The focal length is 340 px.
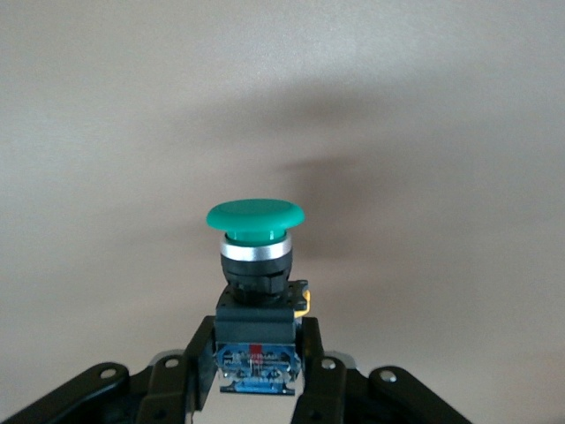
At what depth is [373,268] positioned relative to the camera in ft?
0.911

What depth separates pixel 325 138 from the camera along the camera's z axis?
245 mm

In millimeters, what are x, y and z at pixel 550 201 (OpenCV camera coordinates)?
(192, -8, 245)

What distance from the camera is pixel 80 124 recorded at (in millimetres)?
261

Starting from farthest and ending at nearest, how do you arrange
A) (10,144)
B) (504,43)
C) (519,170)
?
(10,144)
(519,170)
(504,43)

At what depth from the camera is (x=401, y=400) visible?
0.319 ft

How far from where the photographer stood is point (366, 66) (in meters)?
0.226

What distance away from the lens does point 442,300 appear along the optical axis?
0.282m

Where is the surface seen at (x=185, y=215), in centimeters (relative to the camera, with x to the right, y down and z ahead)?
(-8.1, 0.1, 27.9)

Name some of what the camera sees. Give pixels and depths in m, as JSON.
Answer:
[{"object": "button", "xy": [254, 266], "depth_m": 0.129}]

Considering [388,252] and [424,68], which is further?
[388,252]

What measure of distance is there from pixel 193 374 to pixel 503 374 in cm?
30.3

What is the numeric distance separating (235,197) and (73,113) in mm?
138

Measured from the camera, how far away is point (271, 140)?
25.0 centimetres

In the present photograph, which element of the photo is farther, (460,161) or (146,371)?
(460,161)

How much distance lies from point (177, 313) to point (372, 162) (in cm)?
21.8

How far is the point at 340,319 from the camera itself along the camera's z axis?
299 millimetres

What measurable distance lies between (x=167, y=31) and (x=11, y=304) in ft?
0.994
